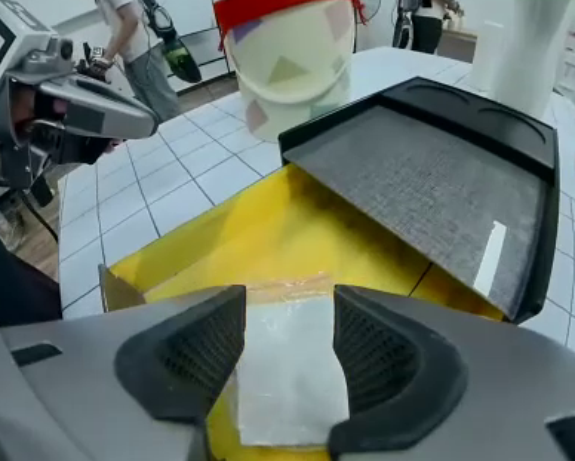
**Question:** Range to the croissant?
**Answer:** I can't spot any croissant.

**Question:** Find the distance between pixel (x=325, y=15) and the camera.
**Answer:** Along the camera's viewing axis, pixel (x=325, y=15) is 6.7 inches out.

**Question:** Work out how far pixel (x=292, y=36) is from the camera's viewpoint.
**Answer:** In this image, the depth of pixel (x=292, y=36) is roughly 7.2 inches.

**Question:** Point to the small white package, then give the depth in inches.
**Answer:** (x=283, y=381), 5.2 inches

